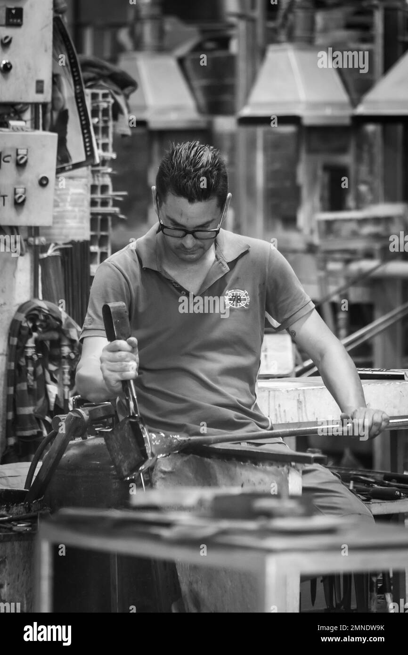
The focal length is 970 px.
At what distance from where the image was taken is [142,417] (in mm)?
3033

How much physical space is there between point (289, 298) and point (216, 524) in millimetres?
1512

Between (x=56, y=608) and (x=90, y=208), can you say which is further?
(x=90, y=208)

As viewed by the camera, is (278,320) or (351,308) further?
(351,308)

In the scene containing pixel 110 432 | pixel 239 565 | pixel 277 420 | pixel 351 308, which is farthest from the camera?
pixel 351 308

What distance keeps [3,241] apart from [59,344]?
513 mm

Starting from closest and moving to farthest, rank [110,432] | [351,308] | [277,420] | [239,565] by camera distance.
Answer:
1. [239,565]
2. [110,432]
3. [277,420]
4. [351,308]

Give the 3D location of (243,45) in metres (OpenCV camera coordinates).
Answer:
(0.40, -2.89, 9.87)

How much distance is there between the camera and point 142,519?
6.22ft

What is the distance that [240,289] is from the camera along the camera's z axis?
3.23m

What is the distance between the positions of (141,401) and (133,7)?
321 inches

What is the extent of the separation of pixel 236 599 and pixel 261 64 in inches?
322

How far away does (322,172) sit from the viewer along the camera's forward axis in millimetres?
9953

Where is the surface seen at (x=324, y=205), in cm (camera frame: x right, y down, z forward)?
(124, -125, 994)

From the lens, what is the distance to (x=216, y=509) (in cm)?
196

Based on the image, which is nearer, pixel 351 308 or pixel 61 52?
pixel 61 52

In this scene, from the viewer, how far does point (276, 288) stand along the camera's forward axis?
3283 mm

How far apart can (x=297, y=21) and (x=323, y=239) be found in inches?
84.6

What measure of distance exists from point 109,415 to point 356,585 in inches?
44.6

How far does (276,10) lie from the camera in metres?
10.4

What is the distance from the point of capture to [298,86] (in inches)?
370

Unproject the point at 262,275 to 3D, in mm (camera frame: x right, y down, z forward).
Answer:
(199, -175, 3268)
